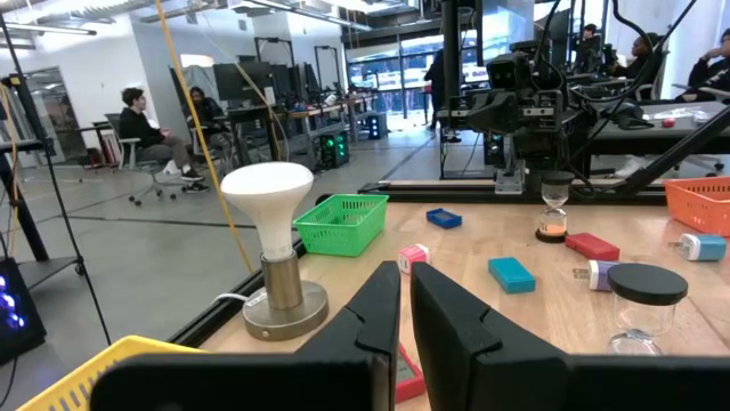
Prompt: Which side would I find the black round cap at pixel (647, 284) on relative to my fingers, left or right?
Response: right

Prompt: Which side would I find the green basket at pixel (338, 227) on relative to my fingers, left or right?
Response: left

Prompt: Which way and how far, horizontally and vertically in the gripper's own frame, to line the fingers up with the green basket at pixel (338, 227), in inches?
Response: left by 2.2 inches, down by 6.1 inches

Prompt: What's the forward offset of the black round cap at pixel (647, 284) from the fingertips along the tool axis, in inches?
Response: 4.8 inches

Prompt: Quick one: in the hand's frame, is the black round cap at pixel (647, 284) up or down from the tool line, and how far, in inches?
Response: down by 3.1 inches

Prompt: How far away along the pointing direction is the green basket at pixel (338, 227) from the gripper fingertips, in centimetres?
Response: 40.9 centimetres

